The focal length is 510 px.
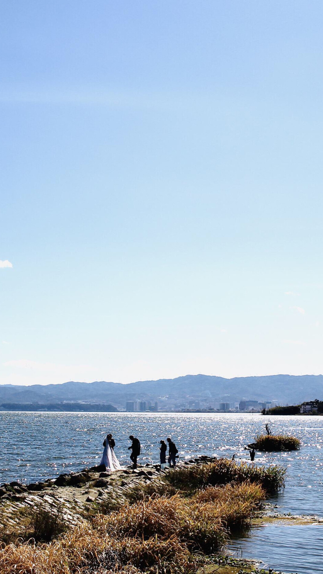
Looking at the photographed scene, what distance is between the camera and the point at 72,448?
5614cm

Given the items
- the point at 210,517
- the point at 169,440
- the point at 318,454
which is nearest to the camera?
the point at 210,517

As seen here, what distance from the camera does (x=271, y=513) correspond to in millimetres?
19975

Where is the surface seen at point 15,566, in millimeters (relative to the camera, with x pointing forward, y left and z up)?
(8894, 2579, -4964)

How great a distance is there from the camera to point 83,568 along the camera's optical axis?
31.1 feet

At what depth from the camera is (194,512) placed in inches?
586

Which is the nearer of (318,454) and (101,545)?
(101,545)

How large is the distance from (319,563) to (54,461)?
3315 cm

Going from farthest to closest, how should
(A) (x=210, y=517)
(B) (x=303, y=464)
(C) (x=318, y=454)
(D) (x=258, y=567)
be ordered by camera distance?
(C) (x=318, y=454) > (B) (x=303, y=464) > (A) (x=210, y=517) > (D) (x=258, y=567)

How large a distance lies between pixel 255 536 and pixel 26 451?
3915 centimetres

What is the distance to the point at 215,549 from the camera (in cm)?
1389

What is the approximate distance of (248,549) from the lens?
47.2 feet

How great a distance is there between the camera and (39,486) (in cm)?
2379

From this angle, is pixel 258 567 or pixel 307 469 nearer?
pixel 258 567

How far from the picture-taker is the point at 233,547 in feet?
47.8

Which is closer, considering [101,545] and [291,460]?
[101,545]

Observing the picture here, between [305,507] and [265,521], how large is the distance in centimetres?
420

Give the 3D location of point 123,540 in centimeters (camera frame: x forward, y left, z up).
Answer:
(1128, 85, -570)

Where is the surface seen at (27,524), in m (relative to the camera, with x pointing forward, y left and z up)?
(15.49, 4.12, -7.33)

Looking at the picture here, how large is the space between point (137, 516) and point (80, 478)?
43.0 ft

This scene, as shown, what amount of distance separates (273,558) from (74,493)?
33.5 ft

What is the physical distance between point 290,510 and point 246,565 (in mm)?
9327

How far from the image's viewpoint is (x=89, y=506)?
18501 mm
